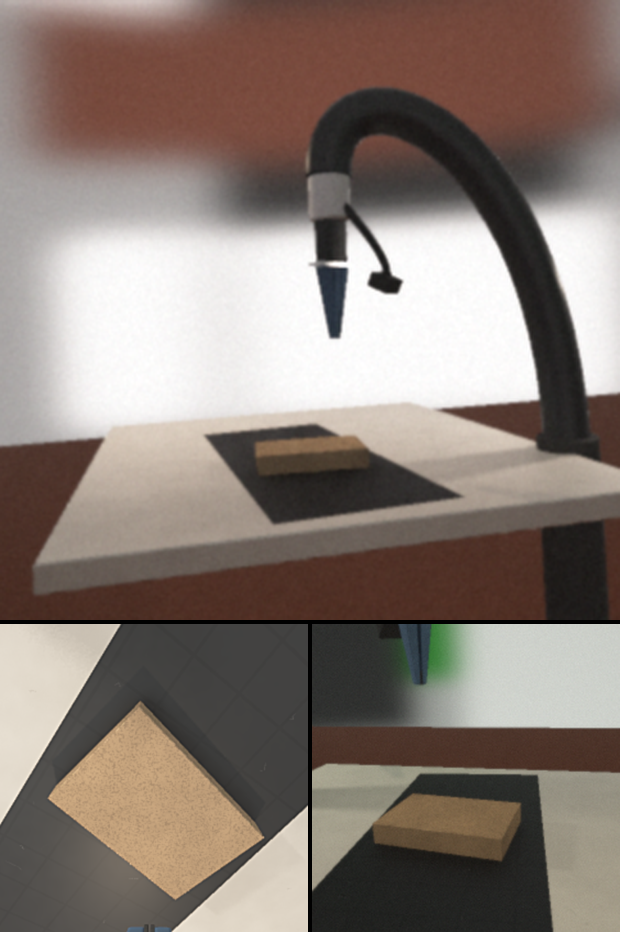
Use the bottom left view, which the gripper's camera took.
How far away does the box at (155, 805) sit from the point where this was shot?
Options: 133 mm | 249 mm
249 mm
Compute the norm of the vector from the spot at (277, 724) to the box at (155, 805).
Options: 56 mm | 123 mm | 12 mm | 26 mm
123 mm
Less than 100 mm from the camera: is that where the spot at (233, 716) is?
Options: No | Yes
No
What's the z-distance of the spot at (277, 724) from the camera?
Options: 397 mm | 160 mm | 626 mm | 252 mm
252 mm
Need to know if the spot at (117, 789) is further from the camera than the spot at (99, 871).
Options: No | Yes
No
Distance of the spot at (95, 641) from the lens?
Options: 225 mm | 899 mm | 567 mm | 357 mm
225 mm
How far is the spot at (133, 887) from me, looking through this camera?
Options: 221 mm | 320 mm
320 mm
Compute the depth of the spot at (169, 843) in camera coordinates.
Options: 265 mm | 129 mm
265 mm
